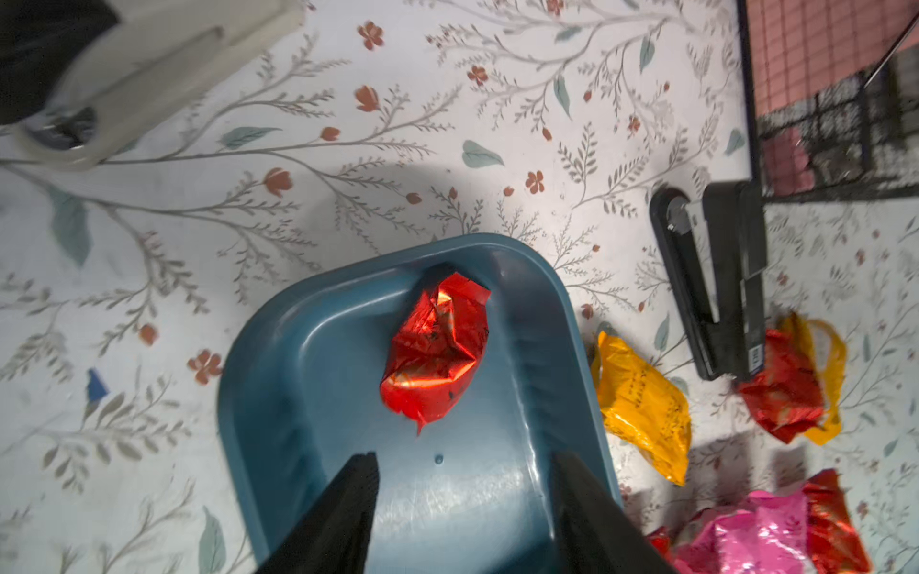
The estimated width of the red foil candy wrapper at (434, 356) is 5.0 cm.
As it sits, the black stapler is 6.1 cm tall.
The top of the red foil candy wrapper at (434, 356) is 4.1 cm above the tabletop.
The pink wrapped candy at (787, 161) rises 3.6 cm from the tabletop.
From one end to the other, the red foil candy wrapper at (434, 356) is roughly 8.2 cm.
